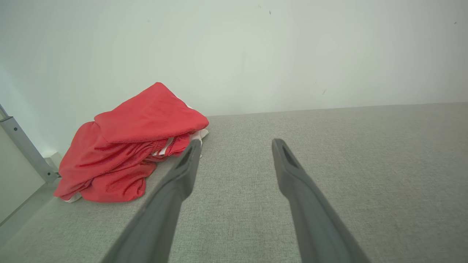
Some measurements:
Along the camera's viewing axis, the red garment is 23.9 cm out.
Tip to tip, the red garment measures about 22.3 cm.
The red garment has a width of 12.4 cm.
